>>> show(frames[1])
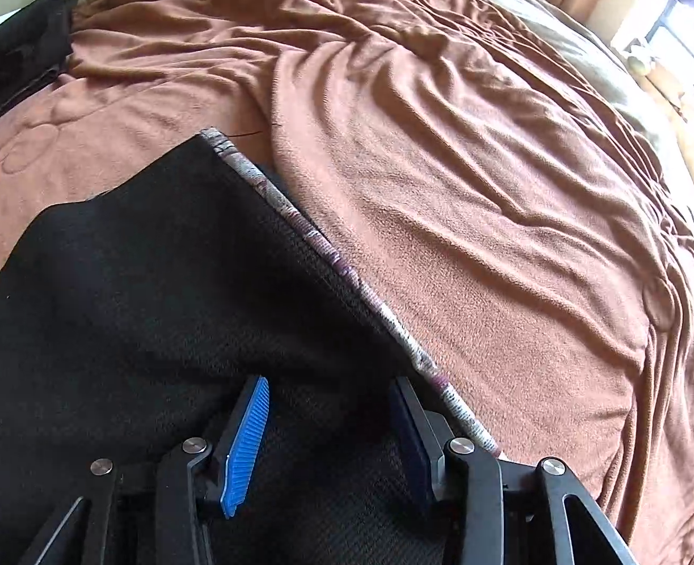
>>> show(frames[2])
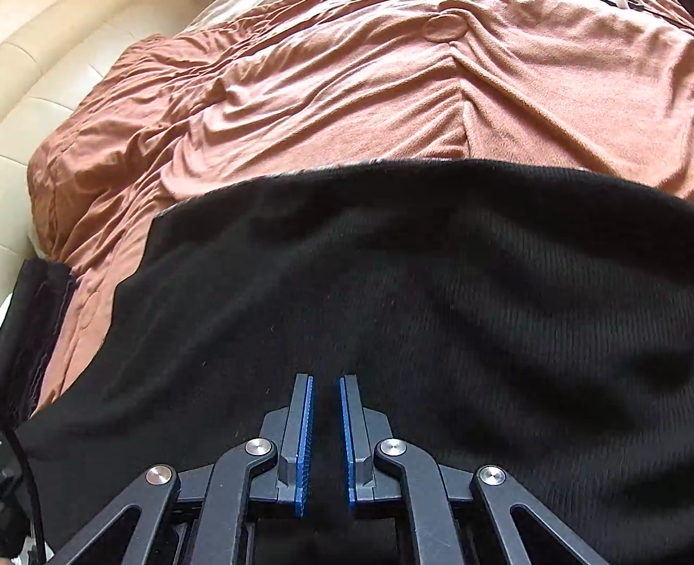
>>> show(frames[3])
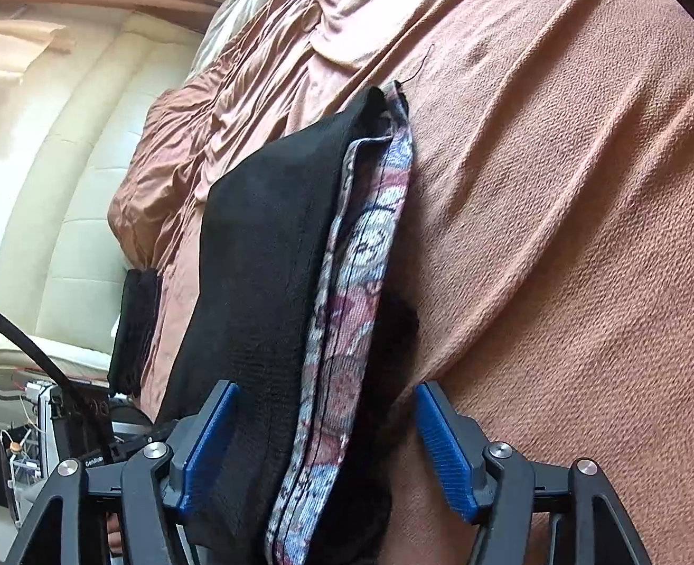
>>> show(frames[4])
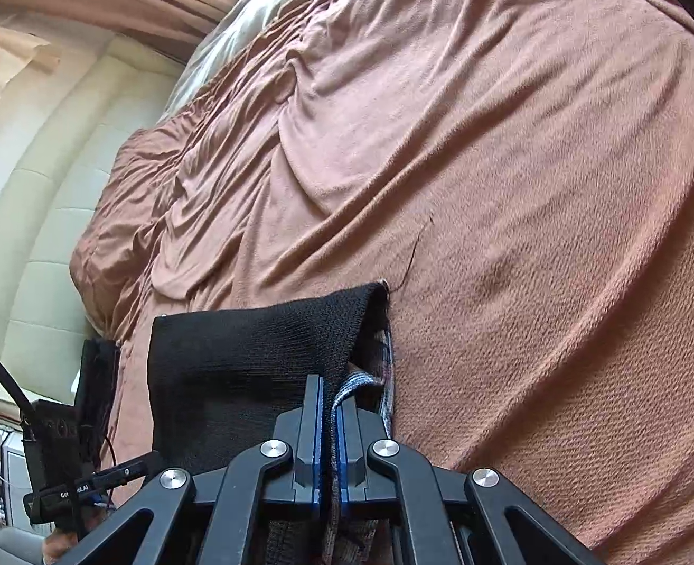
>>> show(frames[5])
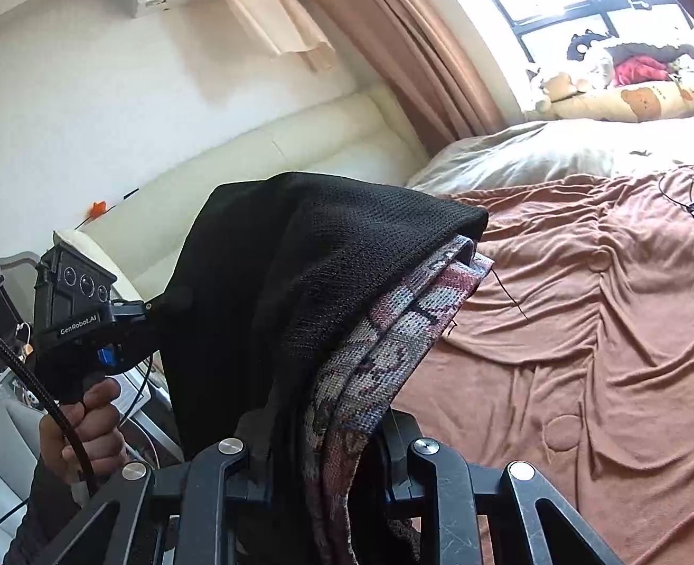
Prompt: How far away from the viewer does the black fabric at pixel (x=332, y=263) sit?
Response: The distance from the camera to the black fabric at pixel (x=332, y=263) is 9.6 centimeters.

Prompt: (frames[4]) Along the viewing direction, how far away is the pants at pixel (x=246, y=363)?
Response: The pants at pixel (x=246, y=363) lies at roughly 15.0 centimeters from the camera.

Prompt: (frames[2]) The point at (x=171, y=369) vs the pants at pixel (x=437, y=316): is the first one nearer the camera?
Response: Nope.

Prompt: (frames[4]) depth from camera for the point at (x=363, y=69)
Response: The point at (x=363, y=69) lies at roughly 23.3 centimeters from the camera.

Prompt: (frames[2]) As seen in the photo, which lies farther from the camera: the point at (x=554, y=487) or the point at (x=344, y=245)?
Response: Between the point at (x=554, y=487) and the point at (x=344, y=245), the greater distance from the camera belongs to the point at (x=344, y=245).

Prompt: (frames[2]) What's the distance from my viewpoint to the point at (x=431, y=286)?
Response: The distance between the lens and the point at (x=431, y=286) is 14.8 centimeters.

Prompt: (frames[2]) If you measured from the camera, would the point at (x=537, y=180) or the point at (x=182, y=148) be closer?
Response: Comparing the point at (x=537, y=180) with the point at (x=182, y=148), the nearer to the camera is the point at (x=537, y=180).

